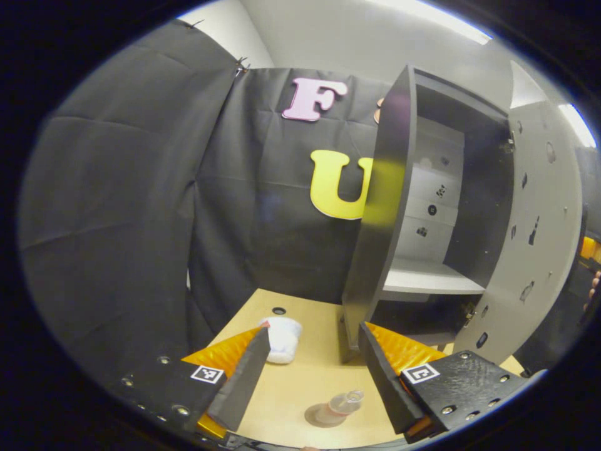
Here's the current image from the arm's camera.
Which is nearest the camera out of the spot at 354,318 and the dark cabinet at 390,200?
=> Going with the dark cabinet at 390,200.
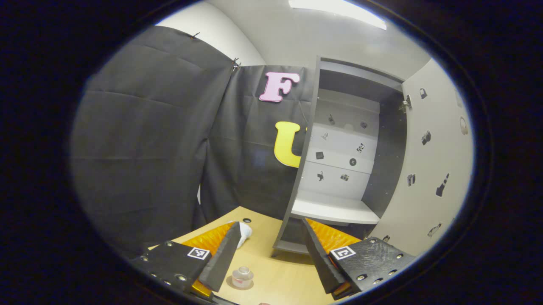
Which is nearest the camera out of the spot at 233,209 and the open grey cabinet at 339,178?
=> Going with the open grey cabinet at 339,178.
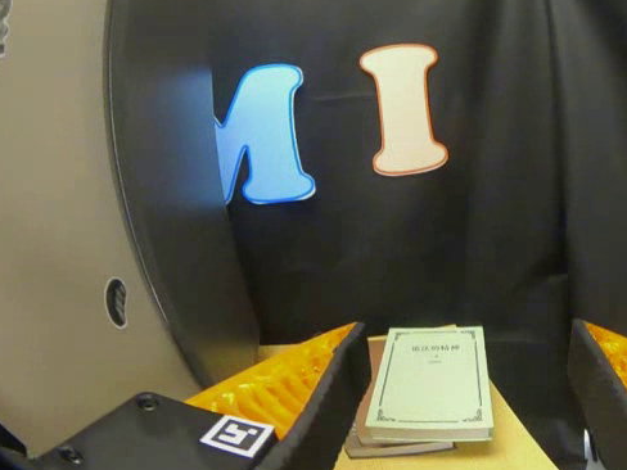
Which is nearest the camera out of the spot at 526,420 and the spot at 622,385?
=> Going with the spot at 622,385.
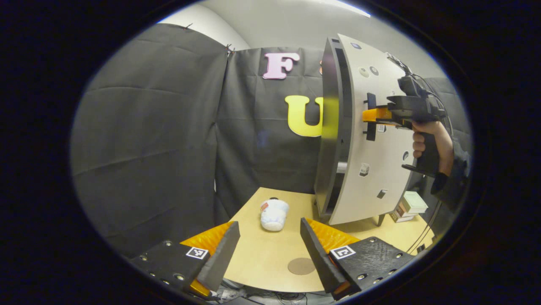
Which is nearest the camera out of the dark cabinet at 334,127 and the white bottle at 274,214?
=> Going with the dark cabinet.
